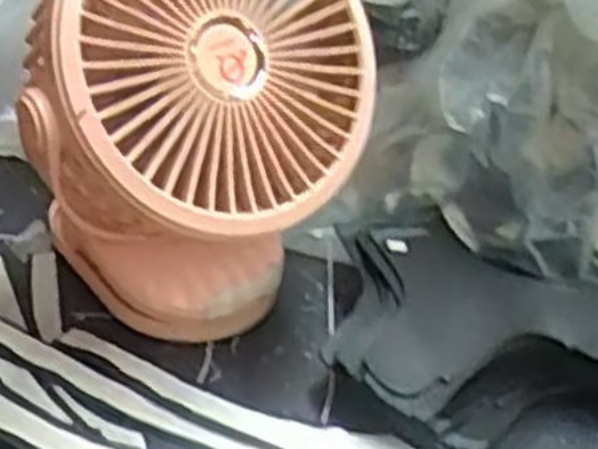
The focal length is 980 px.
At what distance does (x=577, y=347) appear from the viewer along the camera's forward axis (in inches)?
14.84

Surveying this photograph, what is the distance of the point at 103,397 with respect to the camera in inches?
14.44

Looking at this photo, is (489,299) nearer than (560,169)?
Yes

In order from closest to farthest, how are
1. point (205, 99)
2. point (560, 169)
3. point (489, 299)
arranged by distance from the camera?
point (205, 99)
point (489, 299)
point (560, 169)

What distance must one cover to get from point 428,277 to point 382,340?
0.040 metres

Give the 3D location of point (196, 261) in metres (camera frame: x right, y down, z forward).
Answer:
(-0.043, 0.016, 0.406)

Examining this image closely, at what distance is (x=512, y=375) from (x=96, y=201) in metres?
0.168

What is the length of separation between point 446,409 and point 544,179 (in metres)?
0.131

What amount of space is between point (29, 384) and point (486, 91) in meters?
0.217

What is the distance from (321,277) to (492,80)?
0.110 m

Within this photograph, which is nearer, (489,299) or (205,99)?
(205,99)

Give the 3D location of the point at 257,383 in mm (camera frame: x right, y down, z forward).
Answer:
(-16, 63, 388)

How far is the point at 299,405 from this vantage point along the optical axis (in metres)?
0.374

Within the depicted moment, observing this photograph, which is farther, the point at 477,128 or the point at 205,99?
the point at 477,128

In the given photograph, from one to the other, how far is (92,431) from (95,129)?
0.110 m

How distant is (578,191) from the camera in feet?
1.398

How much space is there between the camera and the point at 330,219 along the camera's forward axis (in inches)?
17.35

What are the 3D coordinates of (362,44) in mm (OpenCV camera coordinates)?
(23, -67, 374)

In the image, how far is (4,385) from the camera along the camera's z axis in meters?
0.361

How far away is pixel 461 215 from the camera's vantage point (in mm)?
443

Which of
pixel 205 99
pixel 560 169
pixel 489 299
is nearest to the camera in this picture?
pixel 205 99

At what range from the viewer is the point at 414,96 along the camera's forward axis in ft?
1.415

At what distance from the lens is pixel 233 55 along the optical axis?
0.354 meters
